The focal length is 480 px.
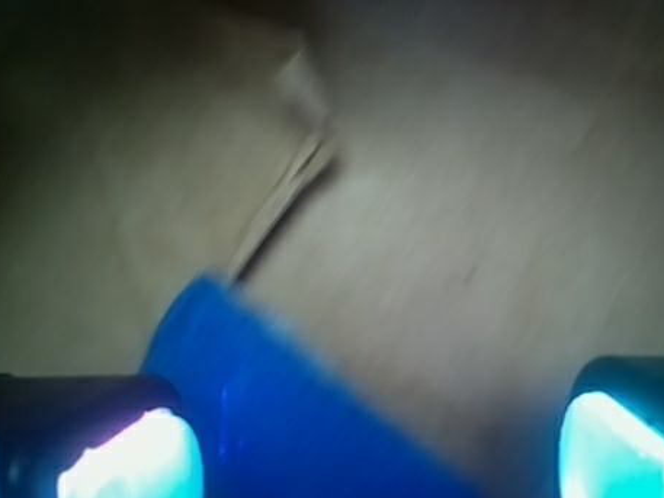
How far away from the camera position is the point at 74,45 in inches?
4.50

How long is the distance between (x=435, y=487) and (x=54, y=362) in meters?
0.09

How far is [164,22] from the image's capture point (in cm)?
11.0

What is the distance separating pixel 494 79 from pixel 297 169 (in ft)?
0.16

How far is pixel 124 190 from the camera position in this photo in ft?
0.36

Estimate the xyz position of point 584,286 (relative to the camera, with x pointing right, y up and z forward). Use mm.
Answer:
(54, -8, 98)

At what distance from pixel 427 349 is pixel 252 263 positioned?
0.04 metres

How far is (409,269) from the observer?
10.3 centimetres

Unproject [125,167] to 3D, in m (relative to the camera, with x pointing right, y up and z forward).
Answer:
(-0.047, 0.018, 0.109)

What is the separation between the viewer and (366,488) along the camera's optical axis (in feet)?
0.26

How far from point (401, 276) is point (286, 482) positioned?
0.05 metres

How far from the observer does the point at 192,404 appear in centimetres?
7.8

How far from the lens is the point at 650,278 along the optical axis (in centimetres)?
9.7

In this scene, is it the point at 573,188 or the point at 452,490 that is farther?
the point at 573,188

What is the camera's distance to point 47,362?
107 millimetres

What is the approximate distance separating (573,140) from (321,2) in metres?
0.06

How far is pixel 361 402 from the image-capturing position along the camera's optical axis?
82mm

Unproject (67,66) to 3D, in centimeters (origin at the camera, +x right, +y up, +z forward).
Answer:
(-6.4, 4.4, 11.4)

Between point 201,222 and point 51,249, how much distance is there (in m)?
0.04

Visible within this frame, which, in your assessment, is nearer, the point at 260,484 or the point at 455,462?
the point at 260,484
